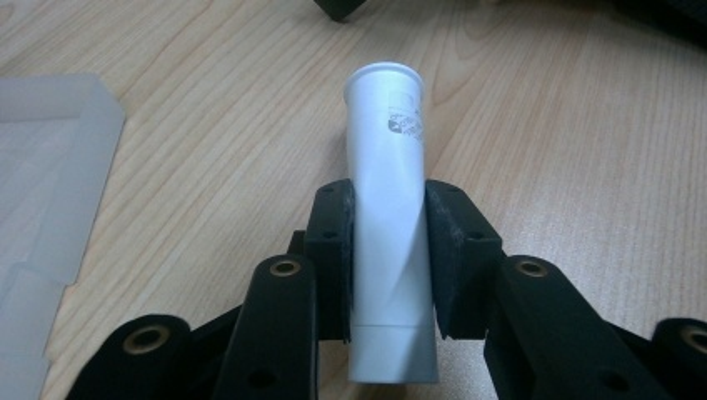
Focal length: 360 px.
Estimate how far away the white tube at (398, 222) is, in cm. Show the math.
Actual span ≈ 1.7 cm
Edge pixels: (354, 223), (425, 222)
Span in pixels = √((425 - 354)² + (223 - 222)²) = 71 px
Distance from the camera = focal length × actual span / span in pixels = 360 × 1.7 / 71 = 8.6 cm
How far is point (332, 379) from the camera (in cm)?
10.0
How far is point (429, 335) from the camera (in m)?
0.074
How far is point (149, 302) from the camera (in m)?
0.112
